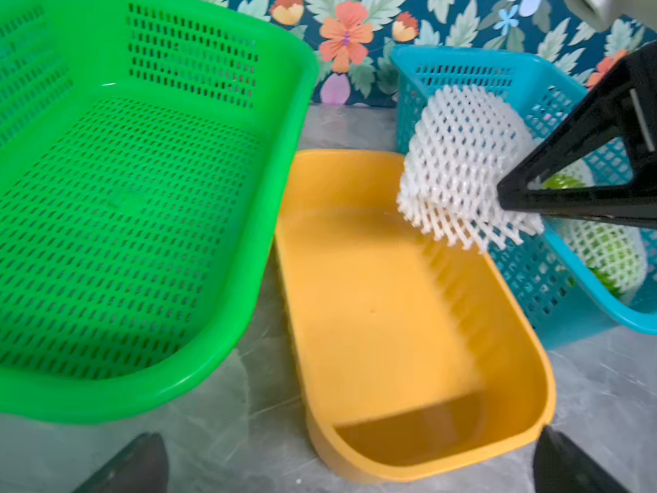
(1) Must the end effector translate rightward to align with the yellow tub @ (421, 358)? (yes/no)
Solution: Yes
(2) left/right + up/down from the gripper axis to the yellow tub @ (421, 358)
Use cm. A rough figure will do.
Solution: You'd move 5 cm right and 13 cm down.
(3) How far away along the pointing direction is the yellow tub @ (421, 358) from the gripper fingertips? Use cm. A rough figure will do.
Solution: 17 cm from the fingertips.
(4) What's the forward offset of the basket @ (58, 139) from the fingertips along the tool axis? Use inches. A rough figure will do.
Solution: Something like 12 in.
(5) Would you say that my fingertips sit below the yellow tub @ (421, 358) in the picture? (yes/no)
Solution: Yes.
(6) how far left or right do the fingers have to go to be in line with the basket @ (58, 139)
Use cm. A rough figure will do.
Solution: It's 28 cm left.
